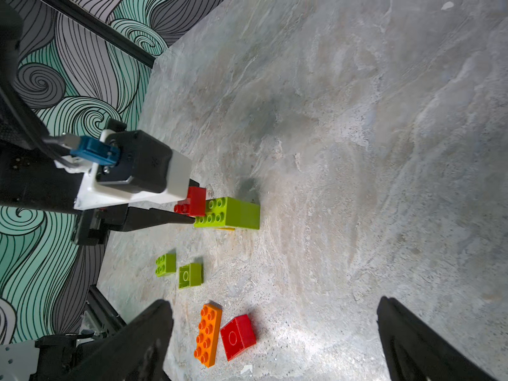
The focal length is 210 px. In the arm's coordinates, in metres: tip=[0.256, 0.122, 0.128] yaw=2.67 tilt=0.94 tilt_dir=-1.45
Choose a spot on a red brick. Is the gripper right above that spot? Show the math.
Red brick: pixel (195, 201)
Where the gripper would land: (358, 281)
Error right in the image: about -0.157 m
Error up in the image: about 0.077 m
Image right, in the arm's axes = (cos(yaw), sin(yaw)) = (cos(2.67), sin(2.67)) = (-0.891, 0.454)
Image up, in the arm's axes = (-sin(yaw), cos(yaw)) = (-0.454, -0.891)
Move = error right * image right + error up * image up = -0.157 * (-0.891, 0.454) + 0.077 * (-0.454, -0.891) = (0.105, -0.140) m
New position = tip + move = (0.256, 0.122) + (0.105, -0.140) = (0.361, -0.018) m
Distance to move = sqrt(0.105^2 + (-0.140)^2) = 0.175 m
Lined up (within 0.02 m)? 0.175 >= 0.02, so no
